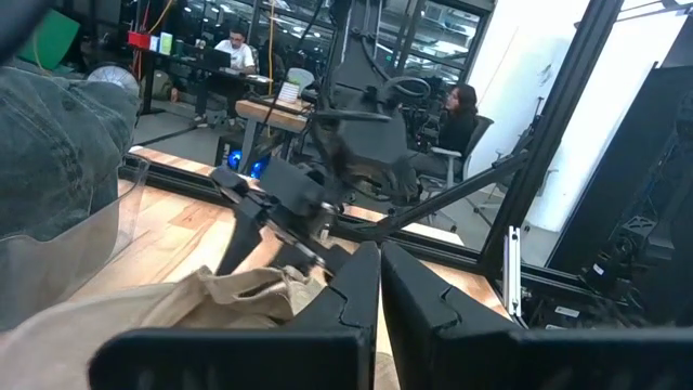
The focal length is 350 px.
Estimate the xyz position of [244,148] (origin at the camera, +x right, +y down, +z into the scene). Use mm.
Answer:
(-568, -268, 1904)

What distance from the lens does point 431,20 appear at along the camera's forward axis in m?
3.762

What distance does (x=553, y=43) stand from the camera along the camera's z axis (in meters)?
3.555

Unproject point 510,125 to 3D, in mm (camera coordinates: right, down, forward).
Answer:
(1715, -776, 3698)

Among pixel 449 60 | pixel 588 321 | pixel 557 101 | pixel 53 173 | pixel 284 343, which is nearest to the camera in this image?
pixel 284 343

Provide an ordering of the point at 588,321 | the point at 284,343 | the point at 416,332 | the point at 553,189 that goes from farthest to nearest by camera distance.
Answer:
1. the point at 553,189
2. the point at 588,321
3. the point at 416,332
4. the point at 284,343

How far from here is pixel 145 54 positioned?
370.5cm

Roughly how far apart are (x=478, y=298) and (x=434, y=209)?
0.527 ft

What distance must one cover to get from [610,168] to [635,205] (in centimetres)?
208.7

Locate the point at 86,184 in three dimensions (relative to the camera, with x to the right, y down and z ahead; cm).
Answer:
(-25.0, -1.3, 33.0)

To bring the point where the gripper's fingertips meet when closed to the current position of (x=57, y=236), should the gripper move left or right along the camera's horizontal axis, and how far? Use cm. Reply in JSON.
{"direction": "left", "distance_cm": 26.3}

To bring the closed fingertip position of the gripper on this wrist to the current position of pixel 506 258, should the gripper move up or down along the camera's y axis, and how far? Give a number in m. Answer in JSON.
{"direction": "down", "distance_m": 0.085}

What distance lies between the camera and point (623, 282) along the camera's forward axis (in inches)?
25.29

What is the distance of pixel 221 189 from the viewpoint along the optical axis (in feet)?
1.172

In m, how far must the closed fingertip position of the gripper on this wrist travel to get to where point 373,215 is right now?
0.661

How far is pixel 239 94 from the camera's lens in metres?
3.715

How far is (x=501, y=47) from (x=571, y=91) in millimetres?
3586

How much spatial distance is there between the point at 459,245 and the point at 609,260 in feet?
0.898

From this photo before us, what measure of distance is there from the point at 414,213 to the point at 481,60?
359.8cm

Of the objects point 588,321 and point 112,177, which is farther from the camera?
point 588,321

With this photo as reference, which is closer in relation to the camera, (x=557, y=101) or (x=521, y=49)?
(x=557, y=101)

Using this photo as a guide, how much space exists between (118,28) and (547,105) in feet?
14.525

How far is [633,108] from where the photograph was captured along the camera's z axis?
2239 millimetres

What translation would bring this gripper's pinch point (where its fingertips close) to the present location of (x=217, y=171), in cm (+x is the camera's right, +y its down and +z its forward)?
(-14.5, -4.6, 25.0)

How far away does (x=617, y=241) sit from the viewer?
64.4 centimetres

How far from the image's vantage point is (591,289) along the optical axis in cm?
67.3

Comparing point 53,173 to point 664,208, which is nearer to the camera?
point 53,173
